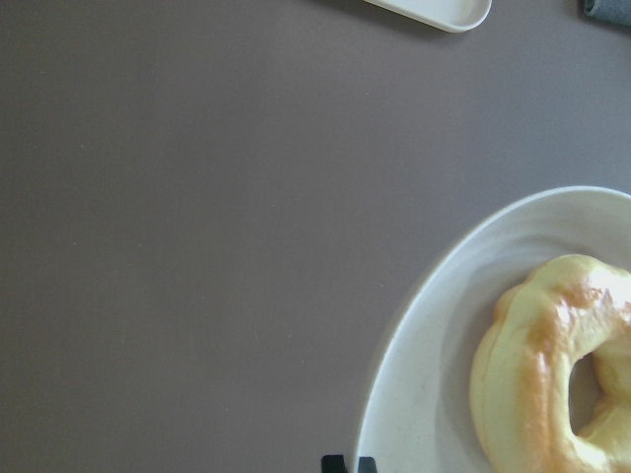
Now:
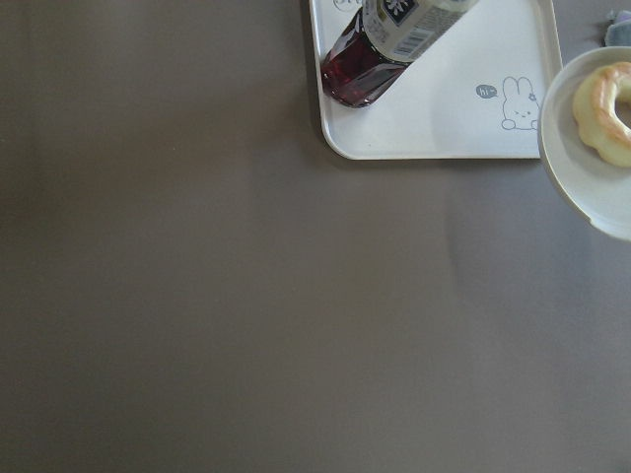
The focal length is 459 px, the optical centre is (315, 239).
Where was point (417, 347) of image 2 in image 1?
[144, 228]
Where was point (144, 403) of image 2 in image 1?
out of view
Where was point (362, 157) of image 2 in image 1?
out of view
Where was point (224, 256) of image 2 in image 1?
out of view
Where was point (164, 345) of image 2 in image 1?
out of view
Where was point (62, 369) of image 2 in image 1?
out of view
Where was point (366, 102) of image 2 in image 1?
out of view
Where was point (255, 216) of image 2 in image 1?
out of view
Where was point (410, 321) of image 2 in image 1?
[145, 188]
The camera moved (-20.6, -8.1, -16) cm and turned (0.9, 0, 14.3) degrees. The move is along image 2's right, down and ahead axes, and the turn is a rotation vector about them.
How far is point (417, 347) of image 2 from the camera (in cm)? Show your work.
In image 1: (144, 228)
Lens distortion: small
Corrected for the turn = (144, 228) rotated by (-0.9, 0, -14.3) degrees = (147, 278)
Shift in x = 147 - 417 = -270 px
Pixels from centre = 147 - 315 = -168 px
Depth = (focal length * move right - pixels from centre * move ahead) / shift = (459 * (-20.6) - (-168) * (-16)) / (-270) = (-9455.4 - 2688) / (-270) = -12143.4 / (-270) = 45.0 cm
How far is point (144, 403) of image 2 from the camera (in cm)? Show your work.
In image 1: out of view, so can't triangulate
Depth: about 37.3 cm
